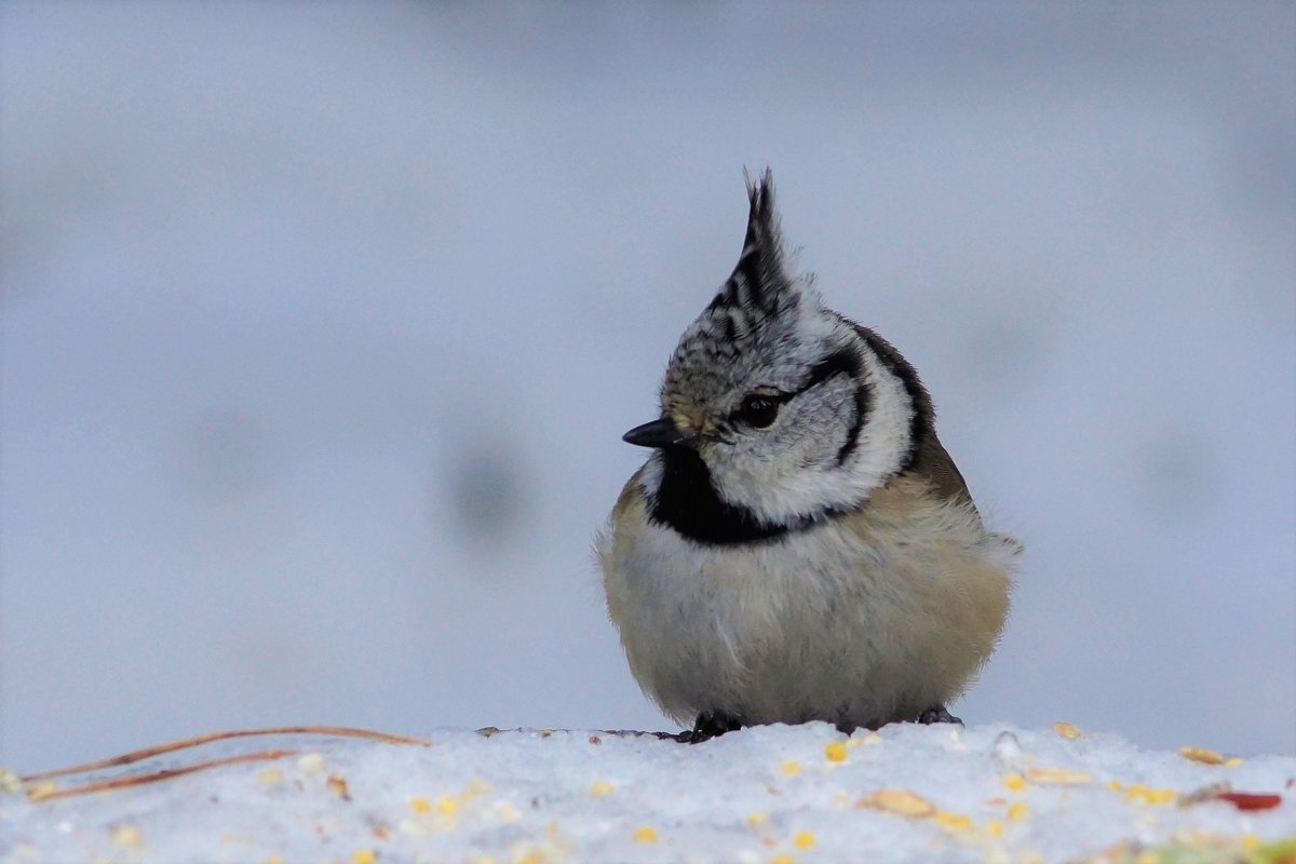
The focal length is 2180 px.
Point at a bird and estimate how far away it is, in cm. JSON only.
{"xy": [797, 522], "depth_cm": 34.3}
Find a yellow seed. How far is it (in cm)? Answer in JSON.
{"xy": [899, 804], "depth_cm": 28.2}
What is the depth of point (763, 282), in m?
0.352
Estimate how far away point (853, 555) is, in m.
0.339
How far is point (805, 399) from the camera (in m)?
0.354
